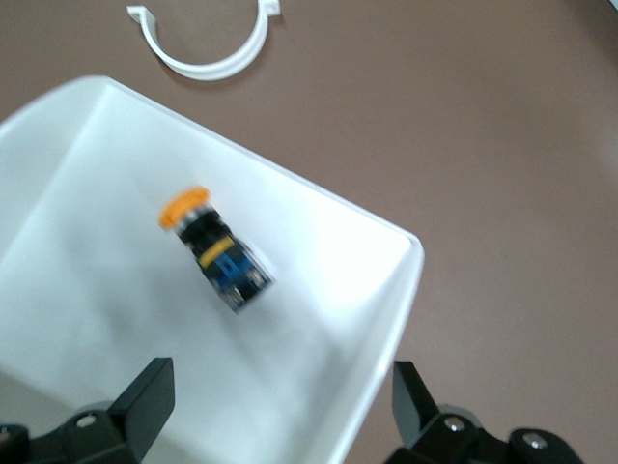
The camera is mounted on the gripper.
Depth of the button located at (214,259) from the viewer? Tell me briefly.
=> Looks like 223 mm.
For this image, determine the depth of pixel (18,247). Tell me briefly.
=> Somewhere near 264 mm.
Tell me if pixel (253,279) is farther away than pixel (243,201). (yes/no)
=> No.
Pixel (502,169) further away than pixel (68,171)? (yes/no)
=> Yes.
Pixel (484,115) is how far from the camera? Tell me briefly.
=> Estimated at 480 mm.
Please determine how far apart pixel (373,87) and the button located at (214,259) are. Answer in a sentence.
=> It's about 360 mm.
please estimate depth for pixel (373,87)
Tell me briefly.
=> Roughly 485 mm from the viewpoint.
